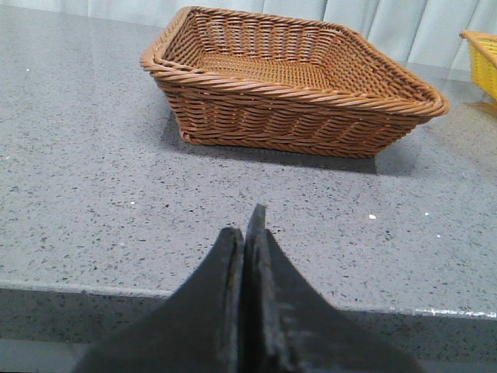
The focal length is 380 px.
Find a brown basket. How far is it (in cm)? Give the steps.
Location: (287, 86)
Opposite edges: (144, 70), (446, 97)
Apparent size = √((446 - 144)² + (97 - 70)²) = 303 px
Physical size ≈ 23.4 cm
Distance from the camera = focal length · physical size / apparent size = 380 · 23.4 / 303 = 29.3 cm
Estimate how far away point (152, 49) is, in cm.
31.0
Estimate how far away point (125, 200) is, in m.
0.239
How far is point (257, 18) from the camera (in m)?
0.551
